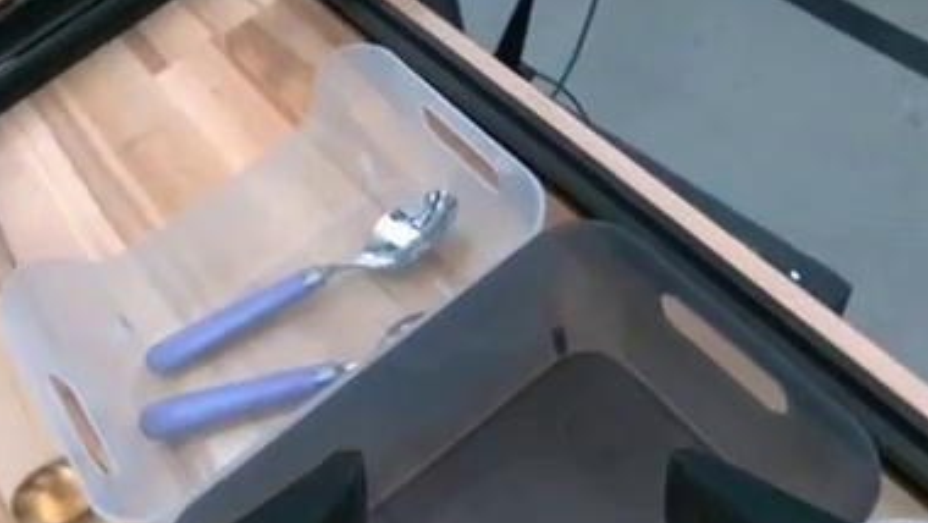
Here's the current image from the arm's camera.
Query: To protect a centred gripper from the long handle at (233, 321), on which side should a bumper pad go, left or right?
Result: Left
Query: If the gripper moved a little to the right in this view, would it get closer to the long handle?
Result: No
